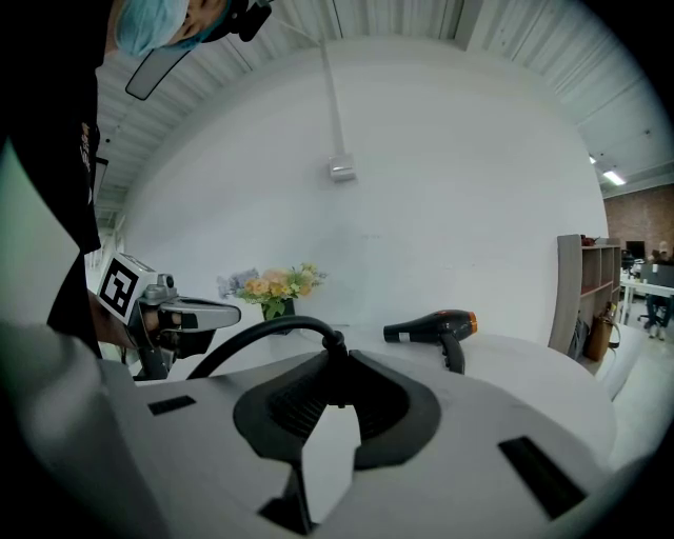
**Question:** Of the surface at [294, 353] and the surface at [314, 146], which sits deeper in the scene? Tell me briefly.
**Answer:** I'd go with the surface at [314, 146].

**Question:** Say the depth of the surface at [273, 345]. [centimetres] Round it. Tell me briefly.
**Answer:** I'd estimate 47 cm.

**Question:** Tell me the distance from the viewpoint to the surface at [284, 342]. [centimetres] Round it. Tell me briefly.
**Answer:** About 48 cm.

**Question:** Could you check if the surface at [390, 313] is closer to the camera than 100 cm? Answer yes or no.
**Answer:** Yes

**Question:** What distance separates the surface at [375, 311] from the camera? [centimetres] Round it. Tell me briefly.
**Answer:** Looks like 56 cm.

